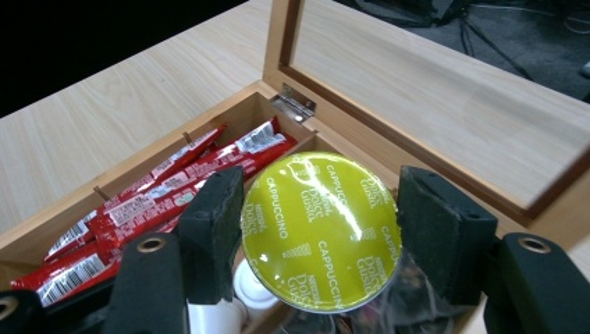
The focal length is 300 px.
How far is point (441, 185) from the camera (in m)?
0.078
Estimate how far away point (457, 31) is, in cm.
146.7
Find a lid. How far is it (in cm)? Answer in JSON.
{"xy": [322, 240], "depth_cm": 8.3}
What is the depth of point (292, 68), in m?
0.238
